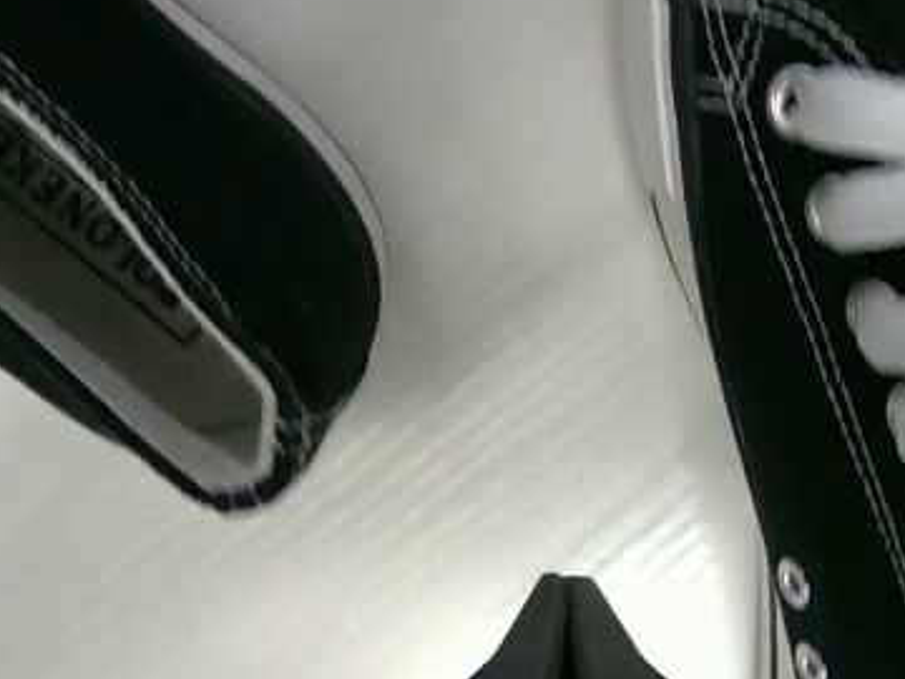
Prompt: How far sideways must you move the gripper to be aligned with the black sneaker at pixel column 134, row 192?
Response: 2.1 inches left

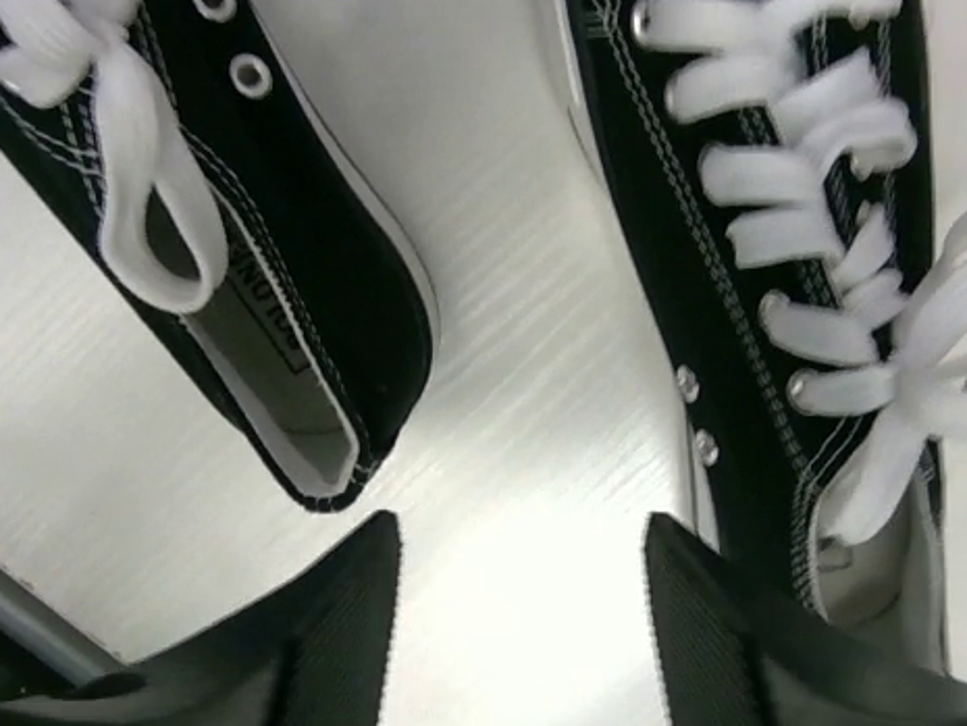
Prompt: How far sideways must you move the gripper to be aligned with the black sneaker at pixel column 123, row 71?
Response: 2.6 inches left

